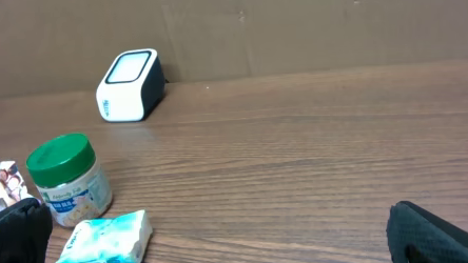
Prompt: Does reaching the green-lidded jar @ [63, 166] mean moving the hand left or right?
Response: left

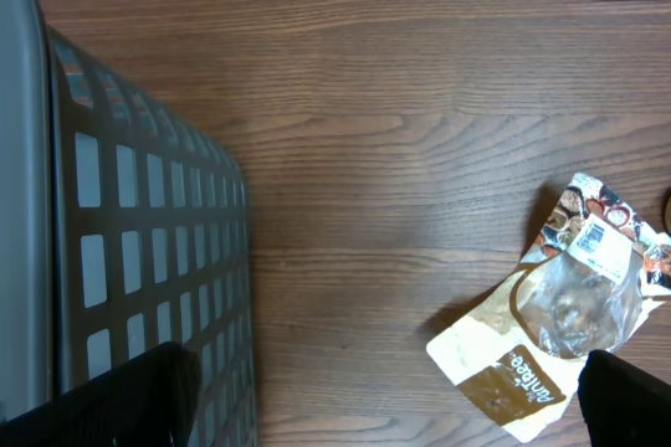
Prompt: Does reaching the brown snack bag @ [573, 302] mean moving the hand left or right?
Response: right

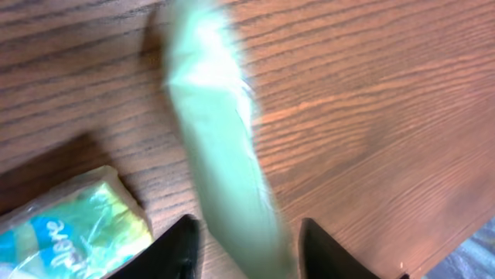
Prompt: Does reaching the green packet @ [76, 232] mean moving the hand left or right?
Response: left

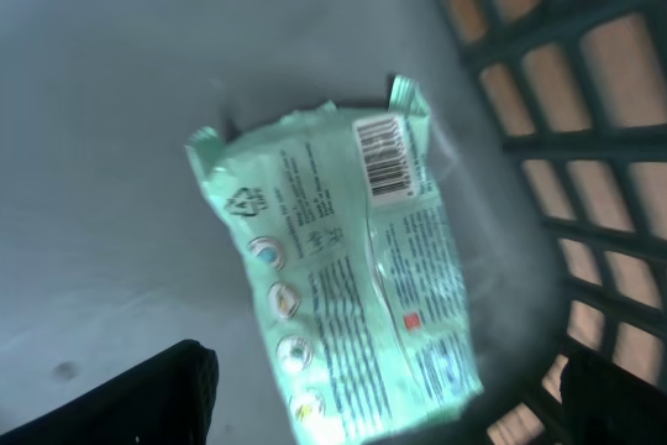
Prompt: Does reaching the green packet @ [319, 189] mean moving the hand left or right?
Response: left

